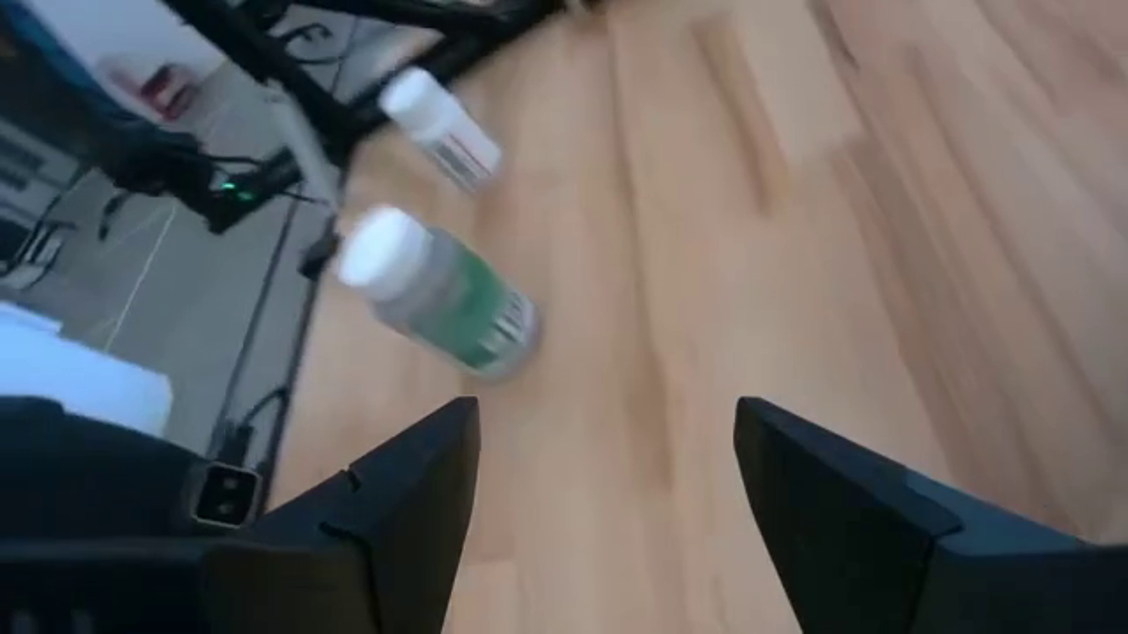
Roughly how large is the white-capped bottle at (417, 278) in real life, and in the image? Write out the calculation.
Physical size ≈ 12.4 cm
Edges: (354, 229), (523, 360)
Size in the image = √((523 − 354)² + (360 − 229)²) = 214 px
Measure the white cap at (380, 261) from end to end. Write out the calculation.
Physical size ≈ 4.5 cm
Edges: (364, 290), (407, 215)
Size in the image = √((407 − 364)² + (290 − 215)²) = 86 px
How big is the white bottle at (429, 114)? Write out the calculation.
Physical size ≈ 10.3 cm
Edges: (393, 78), (491, 175)
Size in the image = √((491 − 393)² + (175 − 78)²) = 138 px
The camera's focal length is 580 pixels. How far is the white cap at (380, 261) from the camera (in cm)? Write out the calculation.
Distance = focal length × physical size / size in the image = 580 × 4.5 / 86 = 30.3 cm
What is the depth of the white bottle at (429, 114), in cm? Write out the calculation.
Distance = focal length × physical size / size in the image = 580 × 10.3 / 138 = 43.3 cm
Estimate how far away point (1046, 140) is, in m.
0.252
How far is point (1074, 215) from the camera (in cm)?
23.2
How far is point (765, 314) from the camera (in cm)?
28.8
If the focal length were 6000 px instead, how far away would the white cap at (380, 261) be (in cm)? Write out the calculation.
Distance = focal length × physical size / size in the image = 6000 × 4.5 / 86 = 314.0 cm
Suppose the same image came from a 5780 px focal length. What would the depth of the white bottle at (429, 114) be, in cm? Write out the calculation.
Distance = focal length × physical size / size in the image = 5780 × 10.3 / 138 = 431.4 cm
